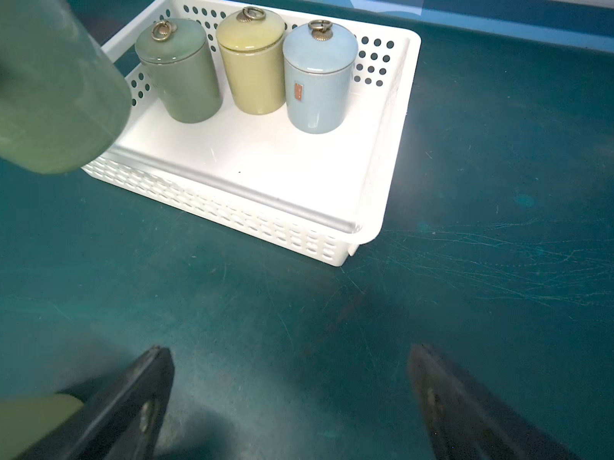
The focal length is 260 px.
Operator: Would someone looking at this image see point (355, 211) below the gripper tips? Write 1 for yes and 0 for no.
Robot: 0
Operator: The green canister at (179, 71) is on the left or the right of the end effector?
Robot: left
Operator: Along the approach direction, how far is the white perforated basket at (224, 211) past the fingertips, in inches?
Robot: 6.3
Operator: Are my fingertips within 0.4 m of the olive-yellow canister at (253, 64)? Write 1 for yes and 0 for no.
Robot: 1
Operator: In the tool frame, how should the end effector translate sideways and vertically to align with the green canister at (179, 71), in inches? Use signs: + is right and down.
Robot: (-4.8, -3.8)
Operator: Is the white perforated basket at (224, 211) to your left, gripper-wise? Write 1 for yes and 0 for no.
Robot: 1
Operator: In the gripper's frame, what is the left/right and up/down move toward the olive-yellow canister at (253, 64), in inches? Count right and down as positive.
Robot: (-1.6, -4.1)
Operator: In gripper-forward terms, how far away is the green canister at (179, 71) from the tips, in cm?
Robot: 26.3
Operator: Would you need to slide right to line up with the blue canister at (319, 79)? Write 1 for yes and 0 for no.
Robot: 1
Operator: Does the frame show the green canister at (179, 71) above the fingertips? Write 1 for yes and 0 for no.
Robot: 1
